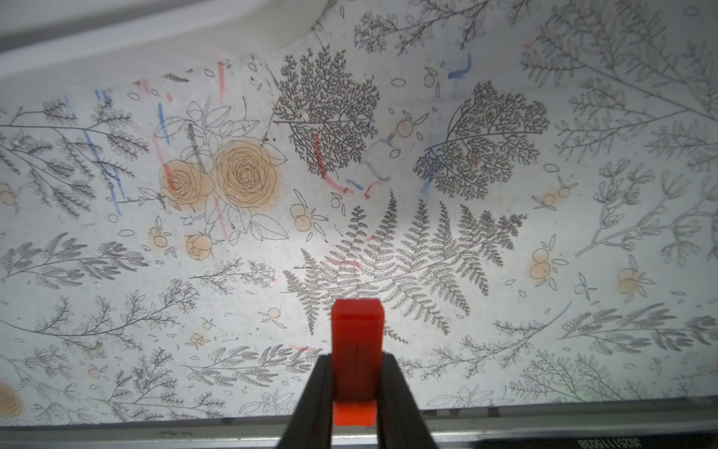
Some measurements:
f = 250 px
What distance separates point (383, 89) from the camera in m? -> Depth: 0.139m.
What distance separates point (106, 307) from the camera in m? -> Depth: 0.183m.
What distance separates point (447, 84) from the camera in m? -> Depth: 0.137m.
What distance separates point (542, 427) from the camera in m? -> Depth: 0.190m.
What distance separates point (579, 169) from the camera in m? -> Depth: 0.145m.
